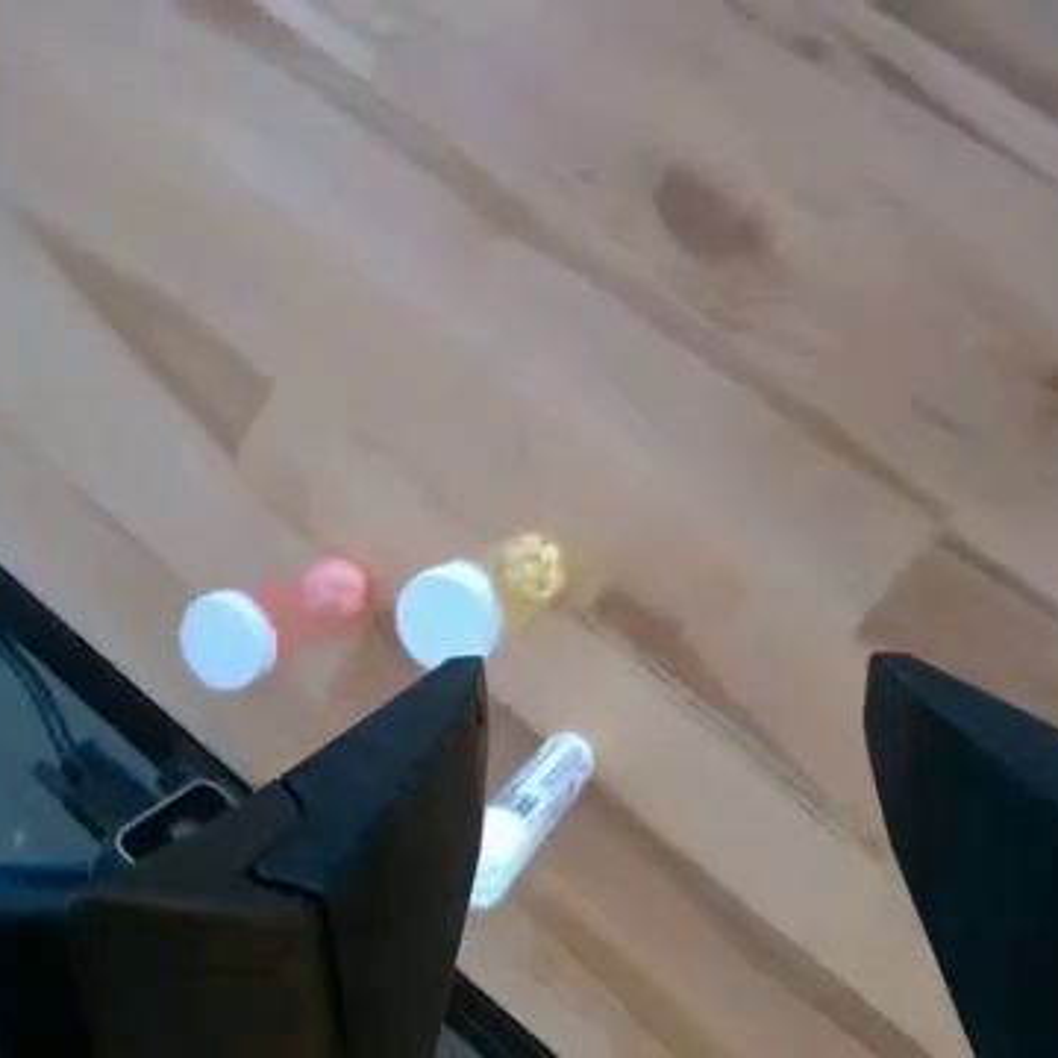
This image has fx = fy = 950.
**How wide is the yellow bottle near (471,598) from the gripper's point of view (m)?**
Probably around 0.022 m.

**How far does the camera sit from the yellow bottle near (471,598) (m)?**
I'd say 0.231 m.

